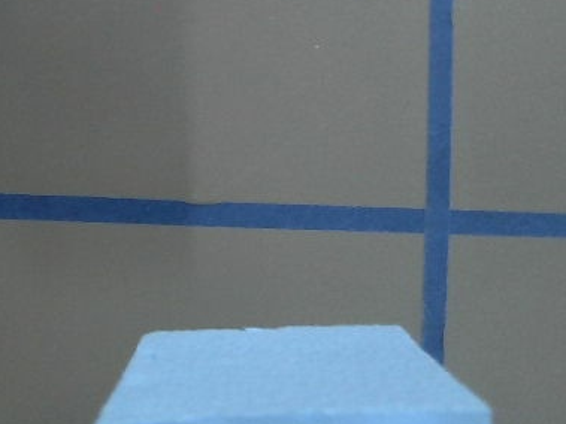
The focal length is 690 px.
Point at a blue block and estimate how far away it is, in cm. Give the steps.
Position in the image: (294, 414)
Edge pixels: (100, 414), (490, 414)
Apparent span = 490 − 100 = 390 px
True span ≈ 5.6 cm
Depth = focal length × true span / apparent span = 690 × 5.6 / 390 = 9.9 cm
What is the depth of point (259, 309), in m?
0.277
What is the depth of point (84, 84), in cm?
27.4
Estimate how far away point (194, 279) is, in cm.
27.6
